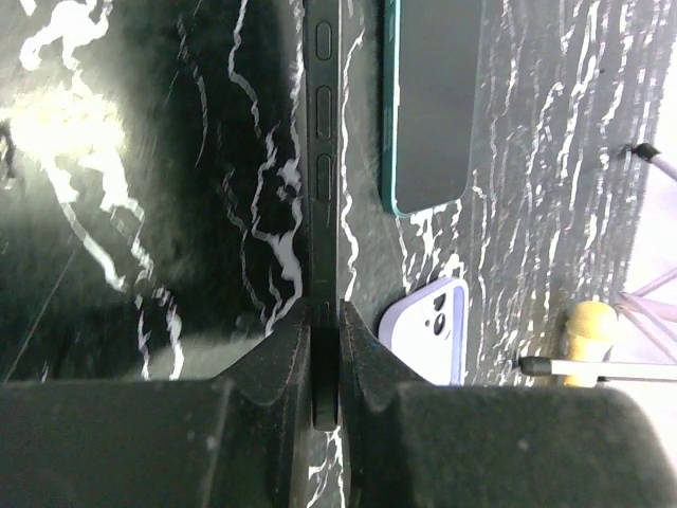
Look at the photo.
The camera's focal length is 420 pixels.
From where this photo was taken, how far away is the surface at (248, 23)?
=> 13.6 centimetres
Give me the depth of the surface at (202, 128).
=> 13.4 centimetres
Of the surface at (51, 324) and the surface at (199, 218), which is a longer way from the camera?
=> The surface at (199, 218)
depth from camera for the surface at (264, 149)
=> 15.1 centimetres
Ranking the surface at (373, 47) and the surface at (143, 358) by distance from the camera, which comes out farther?
=> The surface at (373, 47)
How far does the surface at (51, 324) sit from the surface at (248, 23)?
=> 11.1 centimetres
